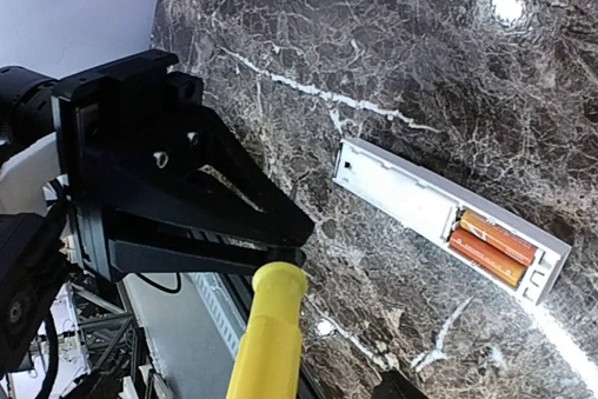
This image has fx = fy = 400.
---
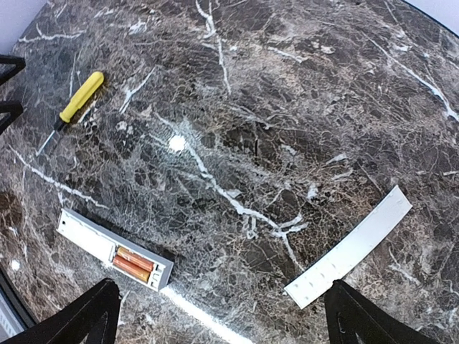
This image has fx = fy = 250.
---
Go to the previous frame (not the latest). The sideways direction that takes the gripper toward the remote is right.
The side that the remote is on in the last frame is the left.
